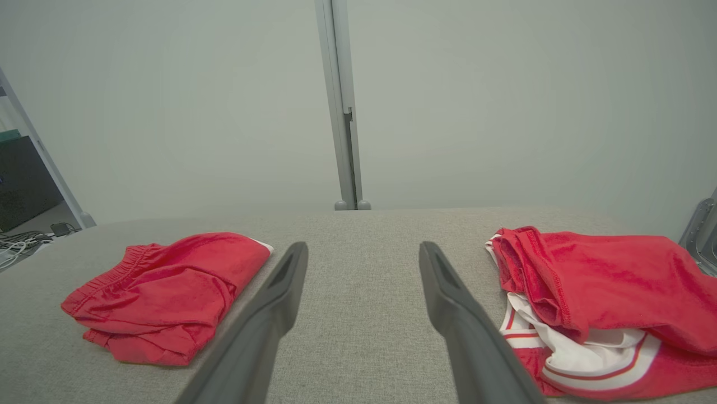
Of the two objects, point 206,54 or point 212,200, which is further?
point 212,200

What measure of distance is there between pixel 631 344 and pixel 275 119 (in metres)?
0.811

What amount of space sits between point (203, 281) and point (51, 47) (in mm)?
1018

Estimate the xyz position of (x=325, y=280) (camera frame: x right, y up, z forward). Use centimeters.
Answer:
(-3.5, -7.0, 32.9)

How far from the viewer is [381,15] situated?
0.621 m

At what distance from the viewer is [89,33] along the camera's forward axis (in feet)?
2.366

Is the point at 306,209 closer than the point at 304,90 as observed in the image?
No

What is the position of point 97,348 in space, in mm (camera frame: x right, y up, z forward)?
(-265, -132, 275)

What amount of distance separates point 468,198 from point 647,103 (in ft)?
1.505

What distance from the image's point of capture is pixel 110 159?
902mm

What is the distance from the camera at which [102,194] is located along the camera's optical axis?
38.38 inches

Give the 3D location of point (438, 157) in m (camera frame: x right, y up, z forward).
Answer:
(0.230, 0.173, 0.752)

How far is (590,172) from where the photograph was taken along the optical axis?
2.329ft

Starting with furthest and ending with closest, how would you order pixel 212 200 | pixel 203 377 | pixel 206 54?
pixel 212 200, pixel 206 54, pixel 203 377

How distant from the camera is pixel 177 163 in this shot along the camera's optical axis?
34.54 inches

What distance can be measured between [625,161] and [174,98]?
123.5 cm

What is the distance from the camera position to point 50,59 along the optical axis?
0.765 metres

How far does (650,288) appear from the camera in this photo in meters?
0.241

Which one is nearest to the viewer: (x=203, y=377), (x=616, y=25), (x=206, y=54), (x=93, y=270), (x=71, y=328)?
(x=203, y=377)

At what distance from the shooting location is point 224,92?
2.474ft

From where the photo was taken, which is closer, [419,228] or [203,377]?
[203,377]

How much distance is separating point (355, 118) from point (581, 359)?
68.1cm

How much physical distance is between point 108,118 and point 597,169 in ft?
4.648
